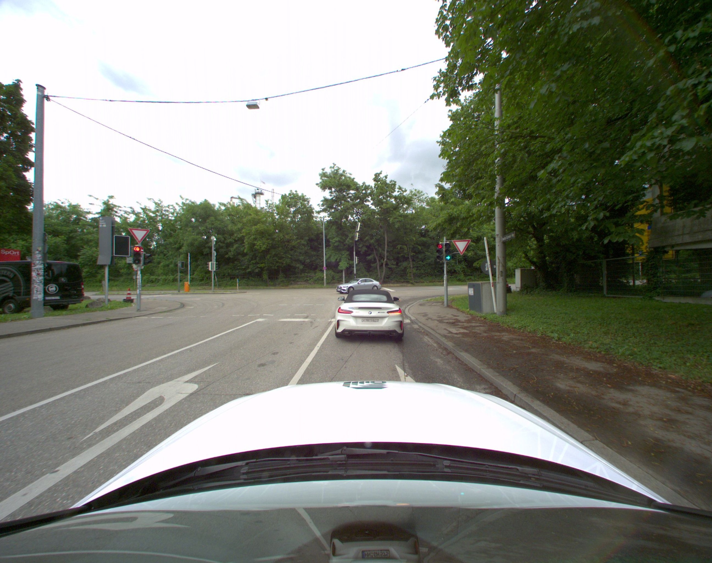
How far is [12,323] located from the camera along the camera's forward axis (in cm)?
910

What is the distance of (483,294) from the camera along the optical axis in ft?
34.1

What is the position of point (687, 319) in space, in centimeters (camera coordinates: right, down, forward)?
(782, 92, 639)

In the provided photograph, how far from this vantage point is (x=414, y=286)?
124 ft

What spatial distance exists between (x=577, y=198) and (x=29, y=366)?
11475 millimetres

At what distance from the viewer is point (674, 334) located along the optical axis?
5.27m

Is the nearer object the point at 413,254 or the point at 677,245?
the point at 677,245

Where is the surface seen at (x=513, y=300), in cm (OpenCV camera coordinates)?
(761, 98, 1327)

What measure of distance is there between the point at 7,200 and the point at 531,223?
97.2 ft

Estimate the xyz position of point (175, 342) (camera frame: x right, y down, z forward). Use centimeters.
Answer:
(-469, 155, 674)

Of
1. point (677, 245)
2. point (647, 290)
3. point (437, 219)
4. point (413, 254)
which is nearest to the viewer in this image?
point (677, 245)

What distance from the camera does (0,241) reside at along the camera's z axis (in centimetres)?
1659

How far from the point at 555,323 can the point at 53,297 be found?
1955cm

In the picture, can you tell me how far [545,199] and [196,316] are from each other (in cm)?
1319

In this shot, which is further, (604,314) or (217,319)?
(217,319)

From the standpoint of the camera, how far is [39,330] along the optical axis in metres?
8.34

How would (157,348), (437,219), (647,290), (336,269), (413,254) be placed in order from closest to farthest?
(157,348) → (647,290) → (437,219) → (413,254) → (336,269)

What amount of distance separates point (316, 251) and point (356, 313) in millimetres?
38133

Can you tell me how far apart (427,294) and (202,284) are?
33.3m

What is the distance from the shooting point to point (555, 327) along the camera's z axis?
268 inches

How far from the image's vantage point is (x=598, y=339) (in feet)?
17.8

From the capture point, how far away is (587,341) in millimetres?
5475

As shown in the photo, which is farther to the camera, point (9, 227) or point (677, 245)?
point (9, 227)
